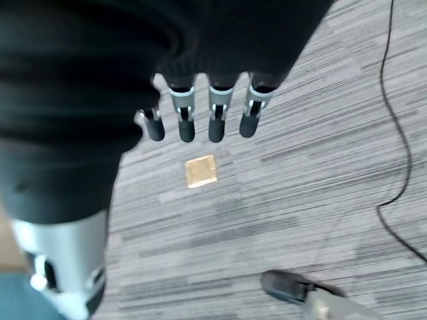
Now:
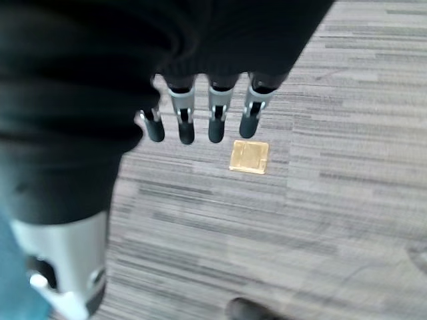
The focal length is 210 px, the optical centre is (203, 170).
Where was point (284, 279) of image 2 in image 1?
[264, 264]
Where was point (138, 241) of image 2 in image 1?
[133, 284]
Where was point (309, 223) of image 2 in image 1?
[266, 205]
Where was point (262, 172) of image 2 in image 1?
[215, 179]
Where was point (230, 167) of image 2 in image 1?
[189, 186]
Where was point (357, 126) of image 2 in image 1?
[276, 108]
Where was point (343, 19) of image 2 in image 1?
hidden
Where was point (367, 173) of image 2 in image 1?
[298, 142]
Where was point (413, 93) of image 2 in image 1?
[310, 62]
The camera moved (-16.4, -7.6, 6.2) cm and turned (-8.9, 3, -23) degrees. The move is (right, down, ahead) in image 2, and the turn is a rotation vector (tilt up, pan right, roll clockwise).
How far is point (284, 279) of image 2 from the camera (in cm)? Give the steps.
Same point in image 1: (264, 264)
Lens distortion: small
Corrected for the turn = (264, 264) rotated by (8.9, -3, 23) degrees = (217, 240)
Disparity in x = 217 - 284 = -67 px
Pixels from centre = 217 - 203 = 14 px
Depth = (focal length · move right - pixels from centre · move ahead) / disparity = (210 · (-16.4) - 14 · 6.2) / (-67) = (-3444 - 86.8) / (-67) = -3530.8 / (-67) = 52.7 cm
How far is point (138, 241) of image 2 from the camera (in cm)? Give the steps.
Same point in image 1: (133, 284)
Lens distortion: small
Corrected for the turn = (133, 284) rotated by (8.9, -3, 23) degrees = (94, 211)
Disparity in x = 94 - 138 = -44 px
Pixels from centre = 94 - 203 = -109 px
Depth = (focal length · move right - pixels from centre · move ahead) / disparity = (210 · (-16.4) - (-109) · 6.2) / (-44) = (-3444 - (-675.8)) / (-44) = -2768.2 / (-44) = 62.9 cm
